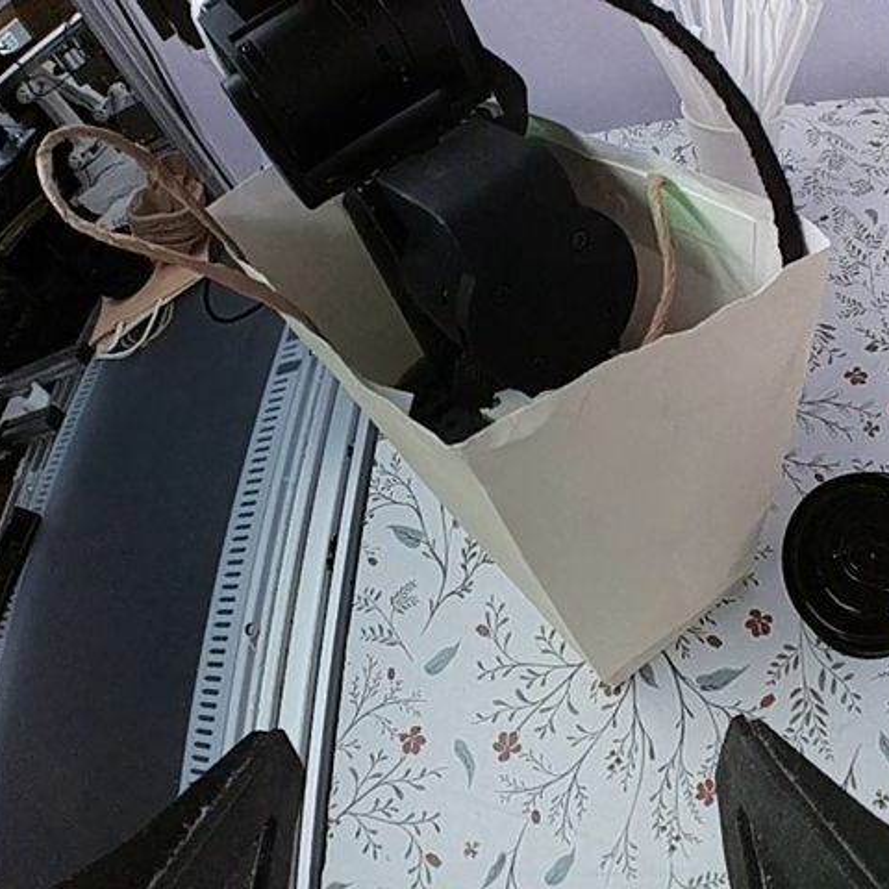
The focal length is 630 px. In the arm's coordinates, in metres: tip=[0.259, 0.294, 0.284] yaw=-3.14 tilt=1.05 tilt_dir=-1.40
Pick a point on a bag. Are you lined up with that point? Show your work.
Bag: pixel (617, 495)
Spot straight below the gripper: (641, 790)
Error right in the picture ~ 0.017 m (measured in the arm's xy plane; from this camera angle, the point appears left of the landing spot)
Error up in the picture ~ 0.084 m
Picture right, in the arm's axes = (cos(yaw), sin(yaw)) = (cos(-3.14), sin(-3.14)) = (-1.000, -0.002)
Picture up, in the arm's axes = (-sin(yaw), cos(yaw)) = (0.002, -1.000)
Move = error right * picture right + error up * picture up = 0.017 * (-1.000, -0.002) + 0.084 * (0.002, -1.000) = (-0.017, -0.084) m
Target = tip + move = (0.259, 0.294) + (-0.017, -0.084) = (0.242, 0.210) m
Distance to move = sqrt((-0.017)**2 + (-0.084)**2) = 0.086 m
Lined up (within 0.02 m)? 0.086 >= 0.02, so no
